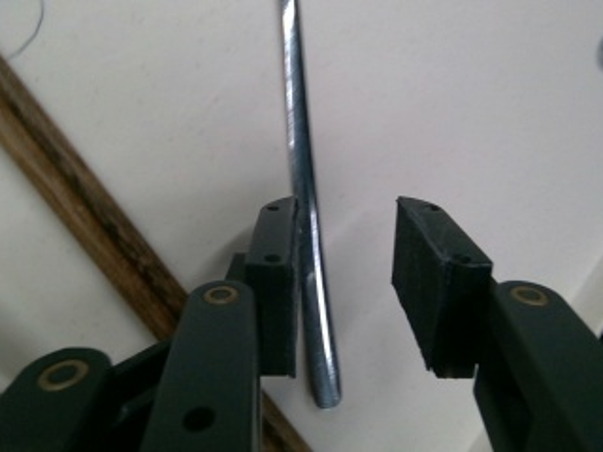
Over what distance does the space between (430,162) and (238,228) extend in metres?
0.075

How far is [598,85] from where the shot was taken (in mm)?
193

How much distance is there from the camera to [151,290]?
102 millimetres

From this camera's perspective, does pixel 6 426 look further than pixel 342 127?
No

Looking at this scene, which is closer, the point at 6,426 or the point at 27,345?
the point at 6,426

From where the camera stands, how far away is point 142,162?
103 millimetres

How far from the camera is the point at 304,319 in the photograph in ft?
0.408

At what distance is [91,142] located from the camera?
0.098 meters

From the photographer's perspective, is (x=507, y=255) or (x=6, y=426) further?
(x=507, y=255)

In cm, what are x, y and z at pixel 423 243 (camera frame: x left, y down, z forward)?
(-2.5, 0.4, 8.5)

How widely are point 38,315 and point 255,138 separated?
69 millimetres

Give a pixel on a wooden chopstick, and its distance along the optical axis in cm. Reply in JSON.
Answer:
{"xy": [59, 179], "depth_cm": 9.2}

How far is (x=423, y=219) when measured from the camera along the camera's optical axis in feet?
0.298

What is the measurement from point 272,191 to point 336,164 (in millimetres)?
24

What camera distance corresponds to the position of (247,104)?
0.115 metres

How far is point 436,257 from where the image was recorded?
0.078 meters

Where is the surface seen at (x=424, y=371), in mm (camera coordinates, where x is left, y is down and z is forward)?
(-45, 53, 147)
